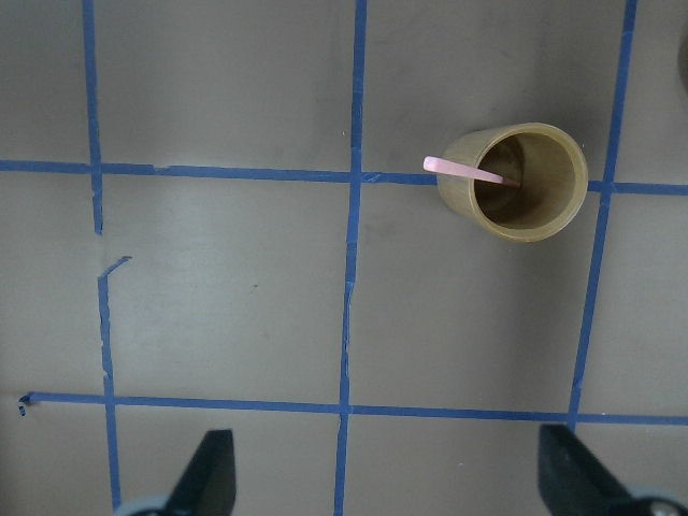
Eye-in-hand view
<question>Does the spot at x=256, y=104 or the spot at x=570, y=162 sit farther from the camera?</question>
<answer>the spot at x=256, y=104</answer>
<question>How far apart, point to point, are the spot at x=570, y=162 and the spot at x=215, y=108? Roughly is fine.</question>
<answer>31 cm</answer>
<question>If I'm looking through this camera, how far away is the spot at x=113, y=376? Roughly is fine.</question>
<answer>52 cm</answer>
